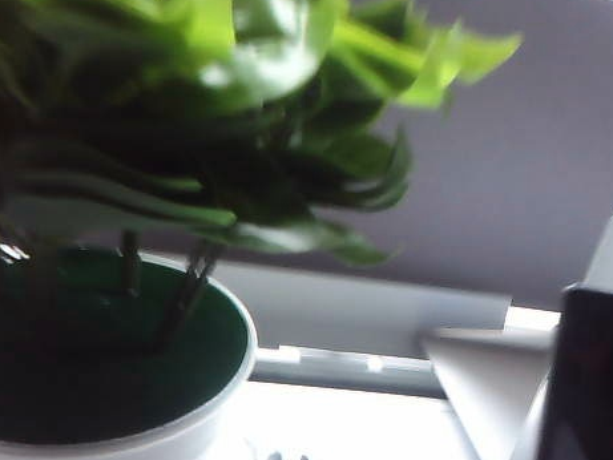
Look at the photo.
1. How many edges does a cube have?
Twelve edges
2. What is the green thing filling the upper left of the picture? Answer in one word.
Plant
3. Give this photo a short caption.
Leafy plant in a white pot
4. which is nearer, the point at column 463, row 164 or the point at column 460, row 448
The point at column 460, row 448 is nearer.
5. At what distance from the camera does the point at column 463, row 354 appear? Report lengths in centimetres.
Approximately 55.4 cm.
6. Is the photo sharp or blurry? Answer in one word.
Blurry
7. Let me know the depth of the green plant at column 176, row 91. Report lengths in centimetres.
Its depth is about 18.0 cm.
